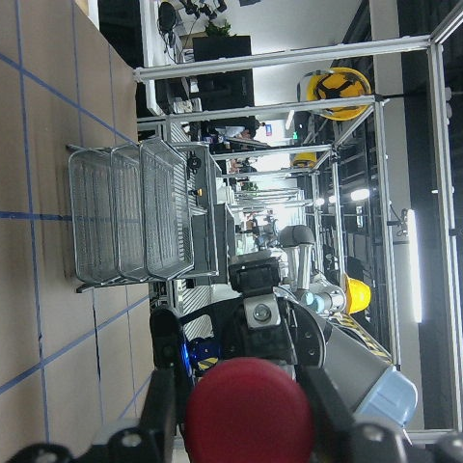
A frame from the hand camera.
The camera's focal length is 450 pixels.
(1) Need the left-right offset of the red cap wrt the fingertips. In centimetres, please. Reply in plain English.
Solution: The off-center distance of the red cap from the gripper centerline is 0.2 cm to the right.
